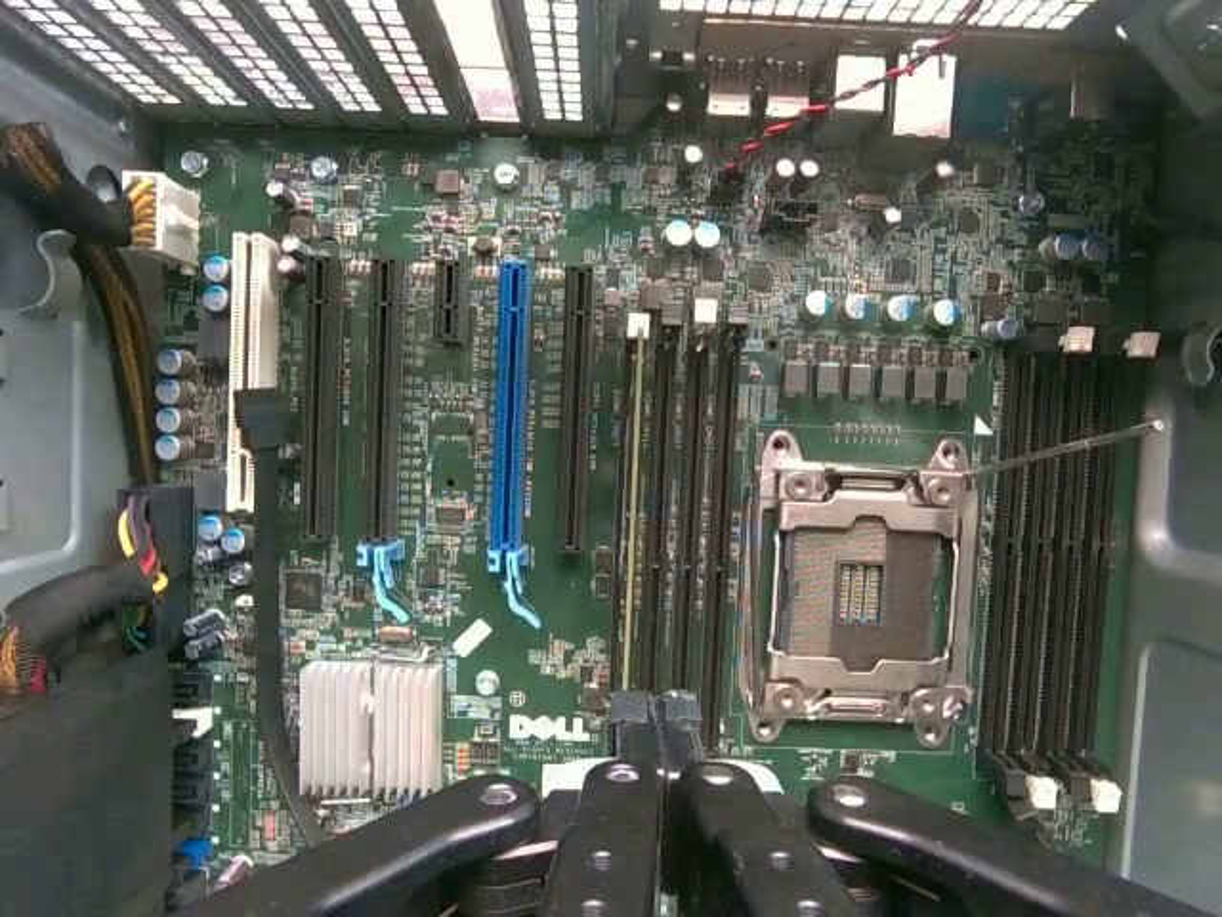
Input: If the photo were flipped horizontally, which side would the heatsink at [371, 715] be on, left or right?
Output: right
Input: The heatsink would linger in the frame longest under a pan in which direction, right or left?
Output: left
